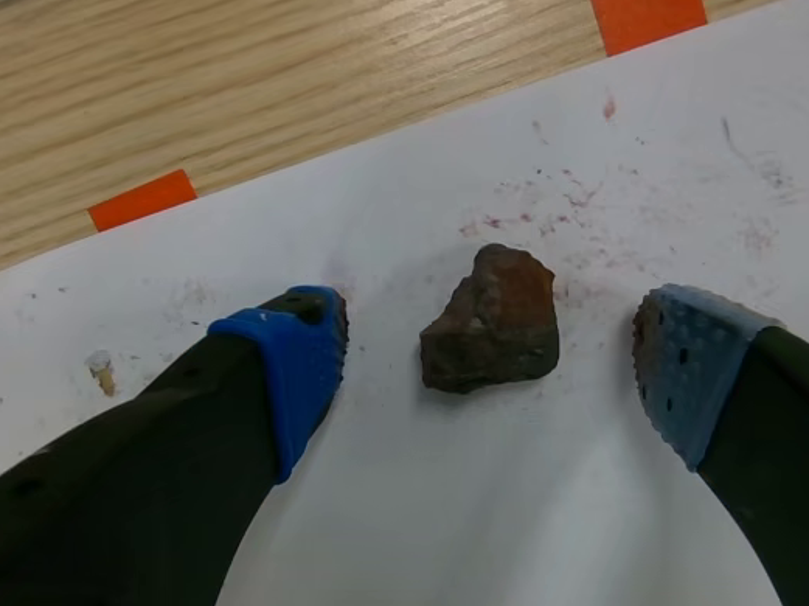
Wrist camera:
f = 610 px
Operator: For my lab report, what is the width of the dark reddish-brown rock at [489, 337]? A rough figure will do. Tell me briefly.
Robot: About 2 cm.
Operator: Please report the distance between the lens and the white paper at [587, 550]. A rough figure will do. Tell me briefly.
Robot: Roughly 13 cm from the viewpoint.
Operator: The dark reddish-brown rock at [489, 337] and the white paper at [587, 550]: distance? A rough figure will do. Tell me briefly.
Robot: They're about 6 cm apart.
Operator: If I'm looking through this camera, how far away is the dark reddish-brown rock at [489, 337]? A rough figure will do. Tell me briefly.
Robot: Roughly 11 cm from the viewpoint.
